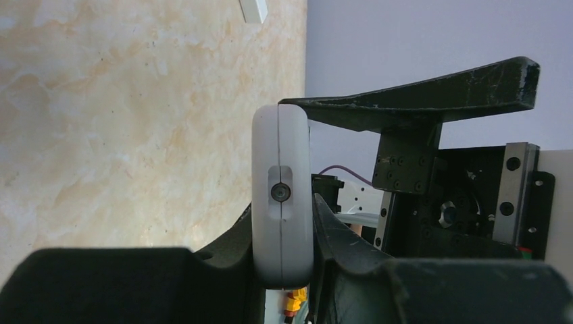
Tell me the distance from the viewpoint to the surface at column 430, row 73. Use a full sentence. Measured from the camera, the surface at column 430, row 73 is 29.6 inches away.
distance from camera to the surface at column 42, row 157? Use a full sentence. The surface at column 42, row 157 is at a depth of 6.7 inches.
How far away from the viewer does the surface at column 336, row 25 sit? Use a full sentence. The surface at column 336, row 25 appears at a camera distance of 30.3 inches.
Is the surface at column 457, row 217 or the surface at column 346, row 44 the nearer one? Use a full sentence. Of the surface at column 457, row 217 and the surface at column 346, row 44, the lower depth value goes to the surface at column 457, row 217.
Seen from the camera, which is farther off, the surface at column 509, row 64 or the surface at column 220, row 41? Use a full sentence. Given the surface at column 509, row 64 and the surface at column 220, row 41, the farther one from the lens is the surface at column 220, row 41.
